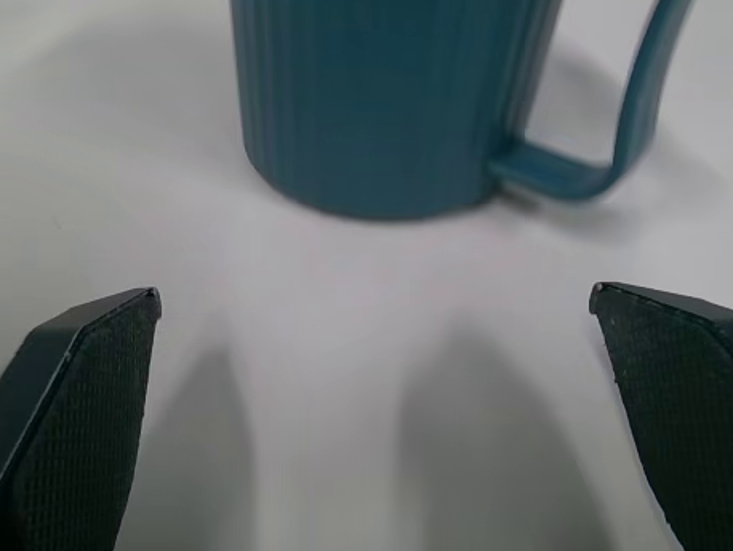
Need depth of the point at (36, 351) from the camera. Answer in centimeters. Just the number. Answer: 6.8
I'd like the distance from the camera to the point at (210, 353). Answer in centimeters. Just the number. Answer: 12.1
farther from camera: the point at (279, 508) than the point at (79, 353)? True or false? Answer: True.
